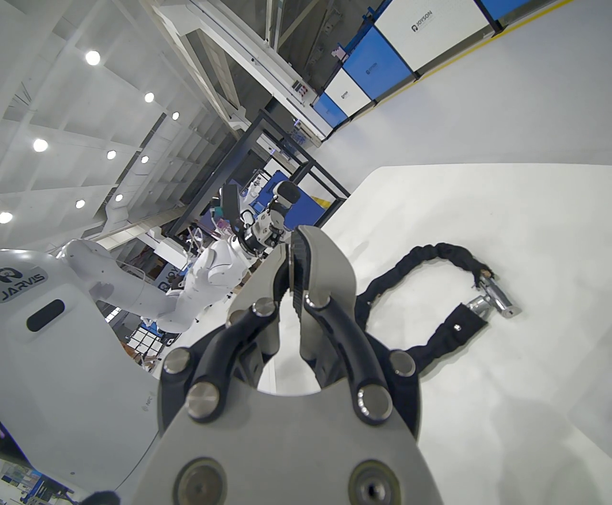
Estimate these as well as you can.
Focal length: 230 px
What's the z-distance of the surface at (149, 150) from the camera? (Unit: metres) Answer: 5.793
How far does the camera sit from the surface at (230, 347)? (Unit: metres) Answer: 0.072
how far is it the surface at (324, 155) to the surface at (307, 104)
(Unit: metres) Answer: 1.240
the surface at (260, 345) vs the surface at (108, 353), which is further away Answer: surface at (108, 353)
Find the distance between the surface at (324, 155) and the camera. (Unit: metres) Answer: 5.225
